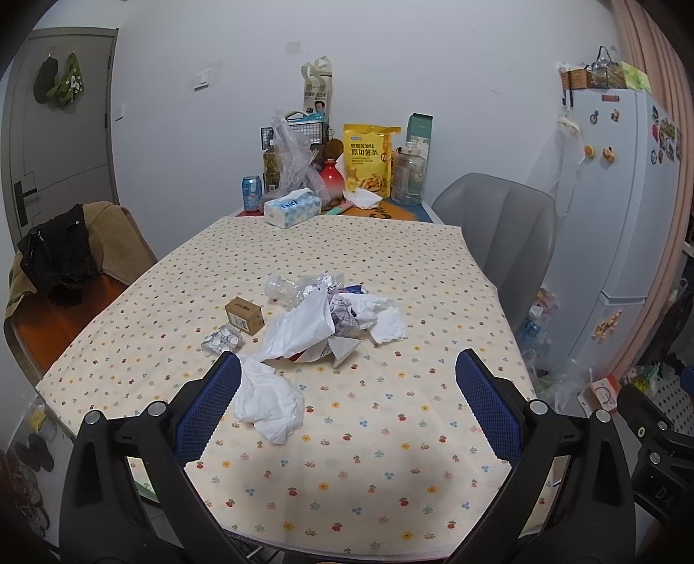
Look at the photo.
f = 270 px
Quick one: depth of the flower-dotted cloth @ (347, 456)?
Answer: 7.7 in
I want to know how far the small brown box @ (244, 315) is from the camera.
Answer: 12.4 in
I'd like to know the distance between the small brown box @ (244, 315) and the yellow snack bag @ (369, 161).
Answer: 30.2 in
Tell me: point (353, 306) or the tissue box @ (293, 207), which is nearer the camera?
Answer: point (353, 306)
